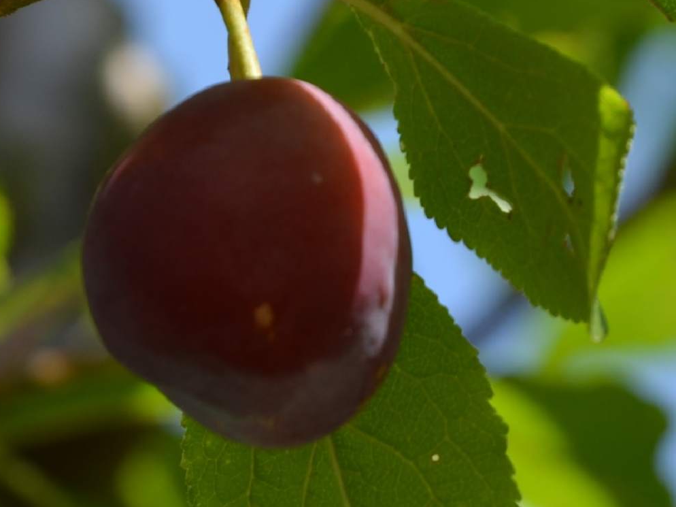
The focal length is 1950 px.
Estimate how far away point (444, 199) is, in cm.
24.8
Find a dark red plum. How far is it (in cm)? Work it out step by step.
Pixel: (252, 261)
Endpoints: (230, 84), (275, 444)
Apparent size = sqrt((275 - 230)^2 + (444 - 84)^2) = 363 px
Actual size: about 3.9 cm
Distance = focal length * actual size / apparent size = 1950 * 3.9 / 363 = 21.0 cm
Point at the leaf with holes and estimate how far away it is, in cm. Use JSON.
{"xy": [504, 143], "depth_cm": 24.2}
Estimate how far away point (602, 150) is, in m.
0.225
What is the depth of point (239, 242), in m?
0.207
